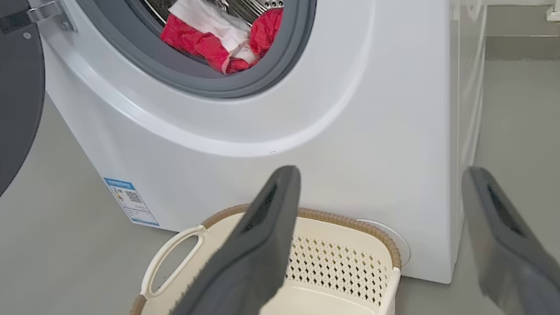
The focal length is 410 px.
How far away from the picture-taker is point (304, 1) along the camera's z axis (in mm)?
382

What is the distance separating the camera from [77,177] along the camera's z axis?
3.431 feet

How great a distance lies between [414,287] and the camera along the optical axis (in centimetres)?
56.5

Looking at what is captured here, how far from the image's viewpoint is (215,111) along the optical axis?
21.60 inches

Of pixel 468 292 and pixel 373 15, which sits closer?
pixel 373 15

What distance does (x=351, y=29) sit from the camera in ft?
1.236

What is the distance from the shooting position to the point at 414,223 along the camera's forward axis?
0.483 m

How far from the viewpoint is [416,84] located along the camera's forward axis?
0.363 metres

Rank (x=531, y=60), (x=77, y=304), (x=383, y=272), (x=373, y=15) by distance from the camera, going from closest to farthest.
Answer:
(x=373, y=15)
(x=383, y=272)
(x=77, y=304)
(x=531, y=60)

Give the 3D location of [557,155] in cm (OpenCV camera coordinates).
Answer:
(49.8, 0.2, 66.2)

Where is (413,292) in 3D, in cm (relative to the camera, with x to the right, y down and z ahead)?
(18.3, 18.7, 56.1)

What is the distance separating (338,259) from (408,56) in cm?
31.5

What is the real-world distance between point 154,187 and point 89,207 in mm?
308

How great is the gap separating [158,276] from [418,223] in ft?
1.401

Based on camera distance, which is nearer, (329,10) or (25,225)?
(329,10)

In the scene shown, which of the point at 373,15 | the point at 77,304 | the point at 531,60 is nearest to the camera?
the point at 373,15

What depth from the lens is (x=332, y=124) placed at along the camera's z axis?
0.442m

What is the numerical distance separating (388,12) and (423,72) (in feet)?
0.210

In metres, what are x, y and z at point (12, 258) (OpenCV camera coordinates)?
(-0.484, 0.182, 0.876)

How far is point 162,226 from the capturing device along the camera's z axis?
781mm

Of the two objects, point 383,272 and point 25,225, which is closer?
point 383,272

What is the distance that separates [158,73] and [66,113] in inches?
8.10

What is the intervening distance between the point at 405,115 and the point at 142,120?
377 millimetres
